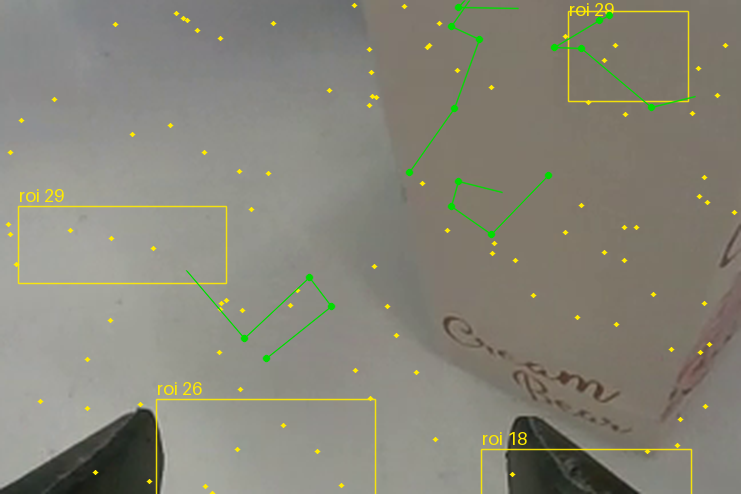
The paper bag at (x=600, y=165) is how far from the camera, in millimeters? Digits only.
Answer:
248
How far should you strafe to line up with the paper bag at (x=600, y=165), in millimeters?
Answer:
69 to the right
